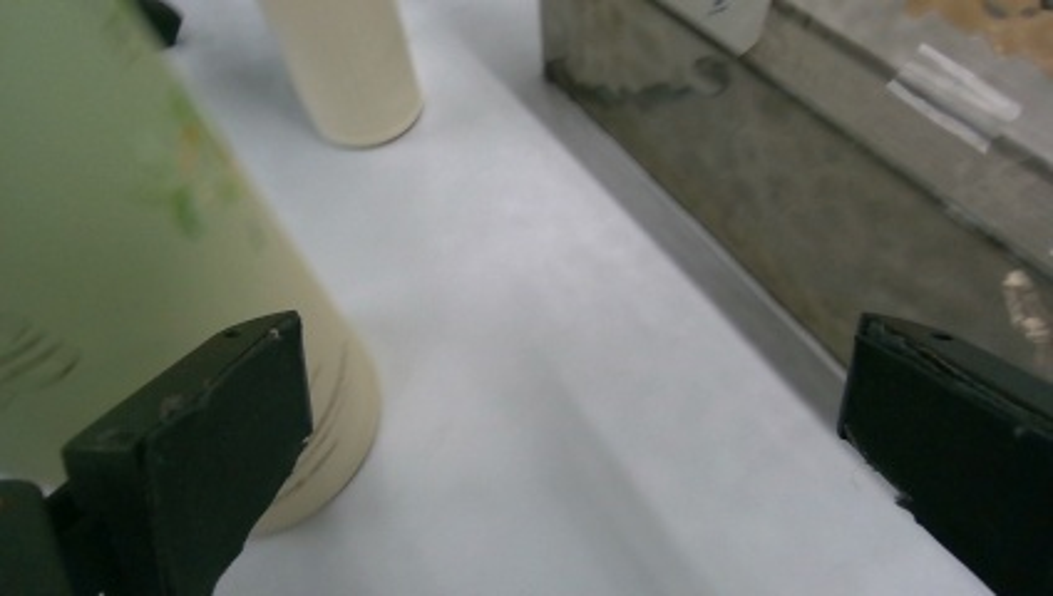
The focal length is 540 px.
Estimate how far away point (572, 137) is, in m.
0.257
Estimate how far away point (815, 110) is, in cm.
14.5
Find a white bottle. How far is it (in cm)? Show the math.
Location: (341, 36)
Edge pixels: (294, 79), (407, 47)
Size in pixels = sqrt((407 - 294)**2 + (79 - 47)**2) = 117 px
Real size ~ 5.1 cm
Distance from the camera = focal length * real size / size in pixels = 540 * 5.1 / 117 = 23.5 cm
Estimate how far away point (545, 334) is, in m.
0.203
